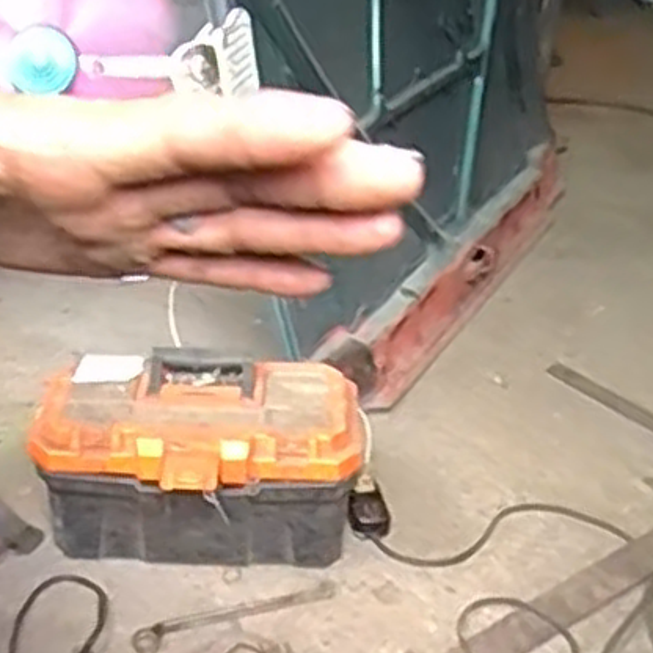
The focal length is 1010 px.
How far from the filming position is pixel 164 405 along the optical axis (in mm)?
1228

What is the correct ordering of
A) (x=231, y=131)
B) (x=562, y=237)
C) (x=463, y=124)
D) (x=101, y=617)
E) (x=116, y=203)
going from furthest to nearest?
(x=562, y=237)
(x=463, y=124)
(x=101, y=617)
(x=116, y=203)
(x=231, y=131)

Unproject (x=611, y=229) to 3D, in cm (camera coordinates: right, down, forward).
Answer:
(62.7, -21.4, 228.5)

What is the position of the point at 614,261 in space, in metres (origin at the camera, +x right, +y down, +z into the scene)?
(0.597, -0.136, 2.156)

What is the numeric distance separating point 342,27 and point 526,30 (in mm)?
888

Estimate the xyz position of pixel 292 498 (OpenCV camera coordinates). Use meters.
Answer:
(-0.041, 0.204, 1.201)

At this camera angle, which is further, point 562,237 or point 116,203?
point 562,237

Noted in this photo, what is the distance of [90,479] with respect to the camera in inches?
46.80

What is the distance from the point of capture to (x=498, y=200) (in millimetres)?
2089

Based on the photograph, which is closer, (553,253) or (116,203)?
(116,203)

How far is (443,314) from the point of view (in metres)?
1.84

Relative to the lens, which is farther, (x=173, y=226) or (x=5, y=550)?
(x=5, y=550)

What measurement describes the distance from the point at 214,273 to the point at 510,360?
1499 millimetres

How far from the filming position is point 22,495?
1396 millimetres

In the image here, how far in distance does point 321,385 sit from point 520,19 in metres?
1.31

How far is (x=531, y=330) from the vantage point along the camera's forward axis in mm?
1882

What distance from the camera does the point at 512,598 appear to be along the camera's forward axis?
4.137 feet

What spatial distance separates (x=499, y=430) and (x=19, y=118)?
1.39 meters

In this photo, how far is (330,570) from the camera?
1286 mm

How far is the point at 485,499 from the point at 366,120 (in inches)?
24.72

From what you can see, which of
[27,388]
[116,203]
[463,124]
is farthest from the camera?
[463,124]

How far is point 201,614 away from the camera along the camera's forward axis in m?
1.20

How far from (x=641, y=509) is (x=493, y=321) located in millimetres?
554
